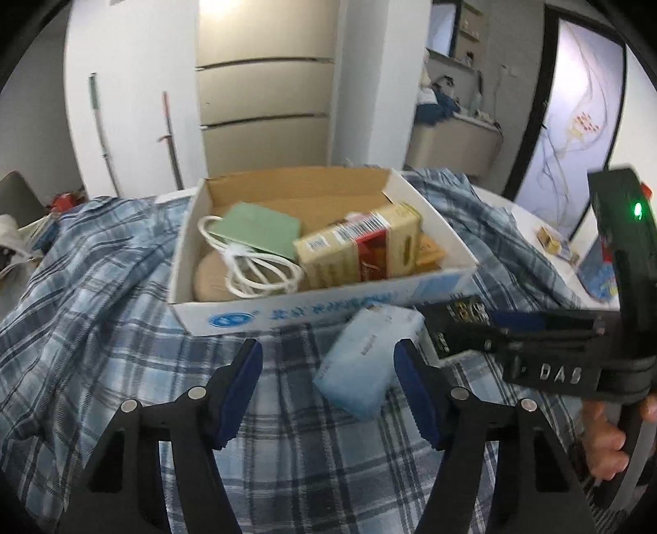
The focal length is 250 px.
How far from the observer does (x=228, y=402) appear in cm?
6.7

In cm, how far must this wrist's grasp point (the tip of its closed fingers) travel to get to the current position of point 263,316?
5.4

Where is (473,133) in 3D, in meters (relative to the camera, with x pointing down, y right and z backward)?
(-0.900, 0.904, -1.198)

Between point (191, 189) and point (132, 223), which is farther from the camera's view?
point (191, 189)

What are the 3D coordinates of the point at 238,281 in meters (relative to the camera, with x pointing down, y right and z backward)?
(0.003, -0.060, -0.160)

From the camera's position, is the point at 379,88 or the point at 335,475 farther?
the point at 379,88

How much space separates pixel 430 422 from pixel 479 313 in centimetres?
14.4

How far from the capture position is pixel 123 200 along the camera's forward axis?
26.4 centimetres

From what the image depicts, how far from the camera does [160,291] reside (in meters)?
0.191

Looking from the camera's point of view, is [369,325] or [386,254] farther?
[386,254]

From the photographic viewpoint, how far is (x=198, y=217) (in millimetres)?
224

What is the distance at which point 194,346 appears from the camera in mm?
160

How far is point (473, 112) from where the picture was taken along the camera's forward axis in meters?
1.393

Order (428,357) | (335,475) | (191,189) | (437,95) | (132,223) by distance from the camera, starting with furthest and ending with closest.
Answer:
1. (437,95)
2. (191,189)
3. (132,223)
4. (428,357)
5. (335,475)

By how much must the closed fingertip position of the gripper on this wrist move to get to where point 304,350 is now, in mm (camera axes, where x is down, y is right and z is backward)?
(16, -16, -39)

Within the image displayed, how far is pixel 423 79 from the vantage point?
0.938m

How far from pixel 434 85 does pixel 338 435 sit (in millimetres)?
1998

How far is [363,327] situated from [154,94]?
1578 millimetres

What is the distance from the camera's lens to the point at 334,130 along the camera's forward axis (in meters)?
1.450

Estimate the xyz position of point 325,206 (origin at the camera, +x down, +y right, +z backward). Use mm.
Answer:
(-84, -4, -295)

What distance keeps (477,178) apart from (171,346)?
2.242m

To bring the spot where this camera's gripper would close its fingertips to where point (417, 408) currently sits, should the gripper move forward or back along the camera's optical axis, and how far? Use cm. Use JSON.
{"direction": "back", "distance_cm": 5.8}

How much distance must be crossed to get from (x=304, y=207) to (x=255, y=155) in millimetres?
804

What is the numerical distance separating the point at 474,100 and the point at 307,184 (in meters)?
2.055

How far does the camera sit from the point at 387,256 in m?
0.173

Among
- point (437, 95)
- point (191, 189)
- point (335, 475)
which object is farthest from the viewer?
point (437, 95)

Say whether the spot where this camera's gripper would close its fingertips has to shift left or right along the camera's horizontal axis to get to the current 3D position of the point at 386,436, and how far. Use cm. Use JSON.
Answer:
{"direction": "right", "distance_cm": 3.6}
